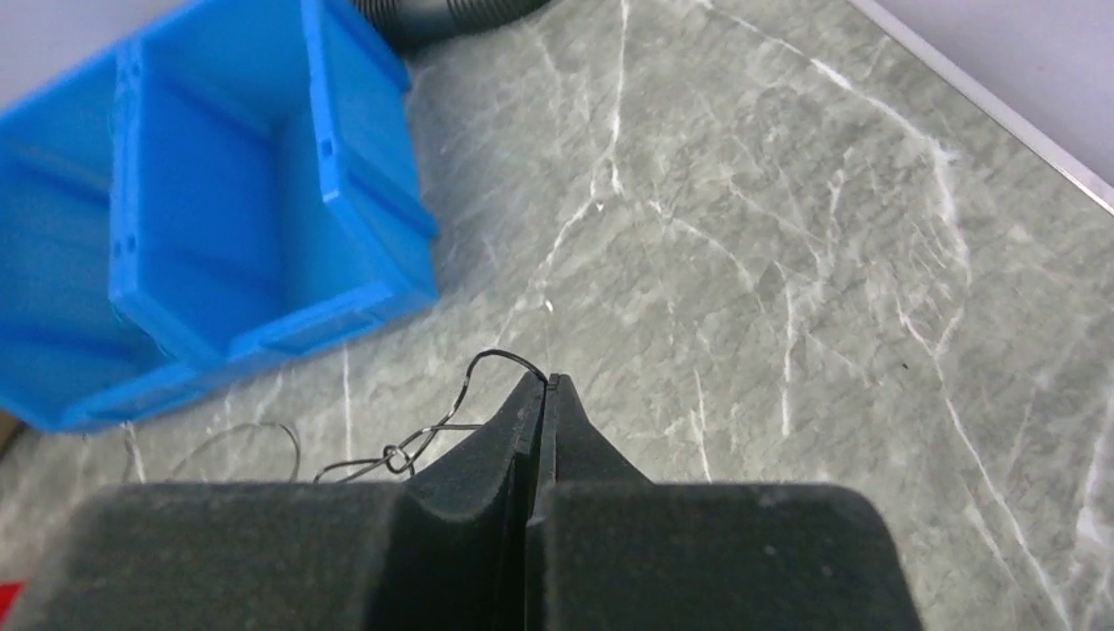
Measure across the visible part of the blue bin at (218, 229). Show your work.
True span ~ 24.5 cm
Edge pixels: (124, 41), (255, 373)
Apparent span = sqrt((255 - 124)**2 + (373 - 41)**2) = 357 px
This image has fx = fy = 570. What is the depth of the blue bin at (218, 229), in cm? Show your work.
Distance = focal length * true span / apparent span = 570 * 24.5 / 357 = 39.1 cm
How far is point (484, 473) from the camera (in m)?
0.081
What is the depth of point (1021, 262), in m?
0.285
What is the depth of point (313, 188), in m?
0.451
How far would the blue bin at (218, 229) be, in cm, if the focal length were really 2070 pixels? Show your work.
Distance = focal length * true span / apparent span = 2070 * 24.5 / 357 = 142.1 cm
